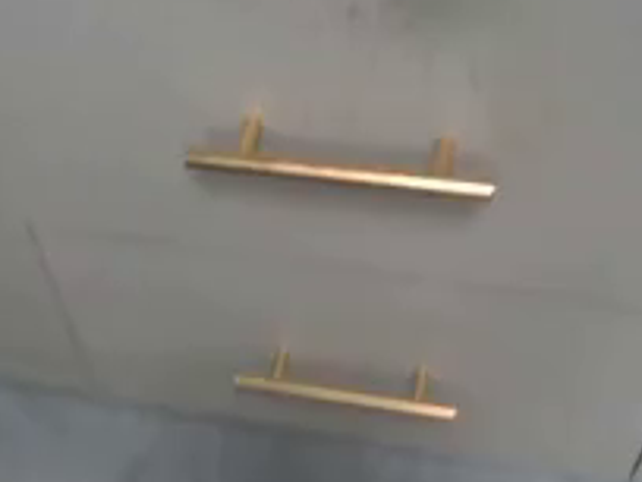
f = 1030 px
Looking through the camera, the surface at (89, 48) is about 21.7 in away.
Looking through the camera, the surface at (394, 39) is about 20.0 in away.
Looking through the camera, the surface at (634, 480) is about 31.3 in away.
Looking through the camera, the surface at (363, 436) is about 33.1 in away.
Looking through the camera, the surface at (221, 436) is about 33.8 in away.
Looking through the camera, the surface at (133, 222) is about 26.5 in away.
